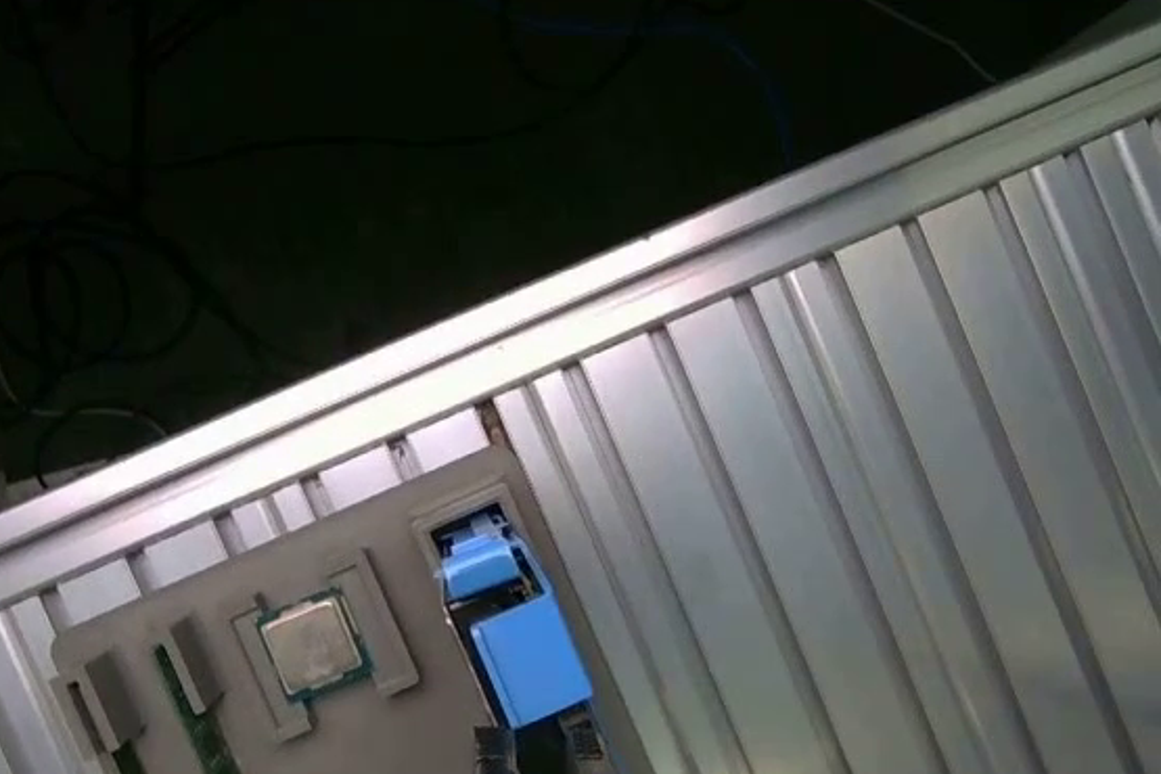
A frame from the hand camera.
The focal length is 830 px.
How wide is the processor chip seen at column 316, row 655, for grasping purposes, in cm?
3.3
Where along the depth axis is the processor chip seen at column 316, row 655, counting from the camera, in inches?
12.9
